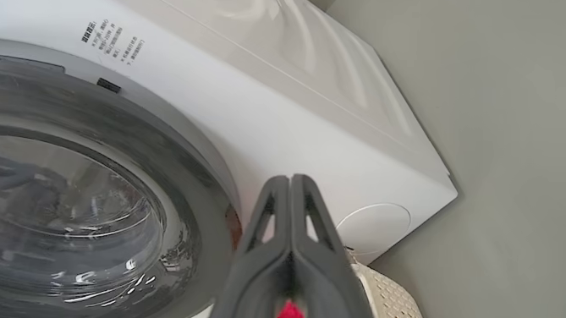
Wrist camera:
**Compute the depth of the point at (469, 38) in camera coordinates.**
Estimated at 68.7 cm.

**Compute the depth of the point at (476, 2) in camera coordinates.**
Estimated at 70.6 cm.

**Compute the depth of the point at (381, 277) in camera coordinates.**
Estimated at 53.1 cm.

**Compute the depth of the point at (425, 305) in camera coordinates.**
Estimated at 55.8 cm.

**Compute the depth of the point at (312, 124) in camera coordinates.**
Estimated at 44.7 cm.

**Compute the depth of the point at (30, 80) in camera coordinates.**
Estimated at 34.3 cm.

